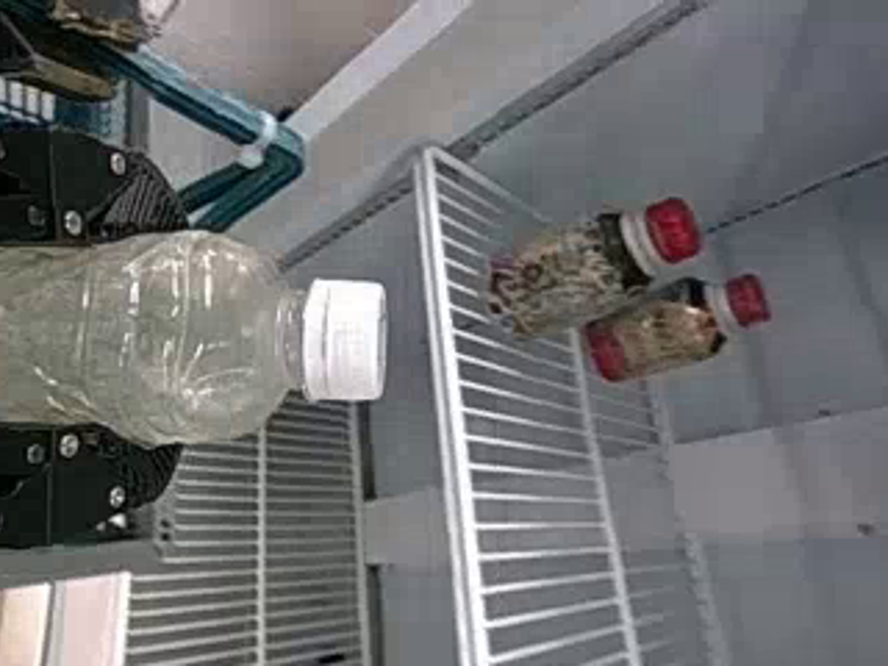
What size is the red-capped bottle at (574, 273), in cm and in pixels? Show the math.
True size ≈ 13.0 cm
Endpoints: (488, 302), (699, 232)
Apparent size = √((699 − 488)² + (302 − 232)²) = 222 px
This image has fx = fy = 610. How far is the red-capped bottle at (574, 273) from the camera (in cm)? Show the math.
Distance from the camera = focal length × true size ÷ apparent size = 610 × 13.0 ÷ 222 = 35.7 cm
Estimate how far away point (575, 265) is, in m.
0.36
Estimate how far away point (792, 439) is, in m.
0.51
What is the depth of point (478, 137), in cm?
42.6
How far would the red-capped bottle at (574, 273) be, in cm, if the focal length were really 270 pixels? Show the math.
Distance from the camera = focal length × true size ÷ apparent size = 270 × 13.0 ÷ 222 = 15.8 cm
